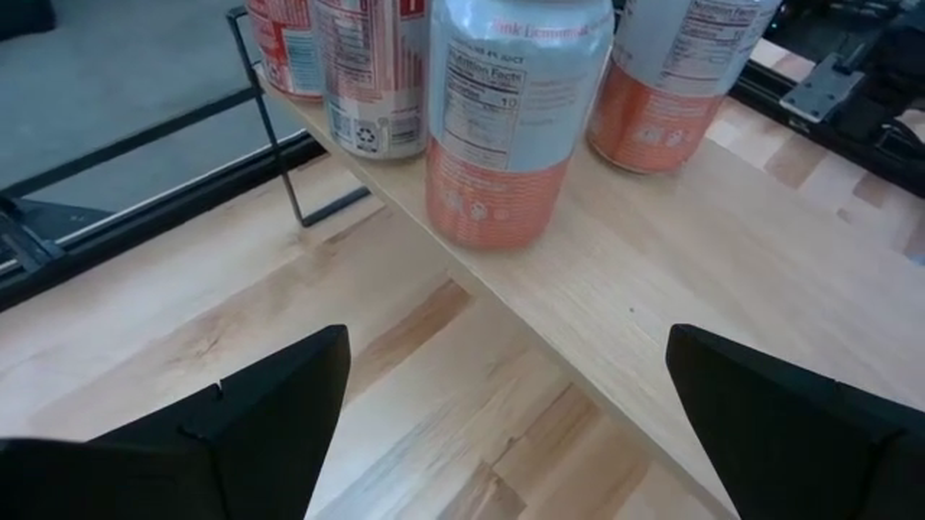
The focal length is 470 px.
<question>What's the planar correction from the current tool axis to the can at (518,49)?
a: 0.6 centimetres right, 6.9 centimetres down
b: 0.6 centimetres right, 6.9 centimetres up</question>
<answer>b</answer>
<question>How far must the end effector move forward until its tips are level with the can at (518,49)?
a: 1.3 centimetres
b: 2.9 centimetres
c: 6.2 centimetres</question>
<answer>c</answer>
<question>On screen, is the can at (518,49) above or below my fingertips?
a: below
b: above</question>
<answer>b</answer>
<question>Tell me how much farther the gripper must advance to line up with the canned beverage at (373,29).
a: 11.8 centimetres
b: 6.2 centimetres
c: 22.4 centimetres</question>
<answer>a</answer>
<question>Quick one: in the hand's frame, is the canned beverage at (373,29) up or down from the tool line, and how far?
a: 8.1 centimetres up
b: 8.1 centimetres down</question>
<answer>a</answer>
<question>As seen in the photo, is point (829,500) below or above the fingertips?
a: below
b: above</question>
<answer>a</answer>
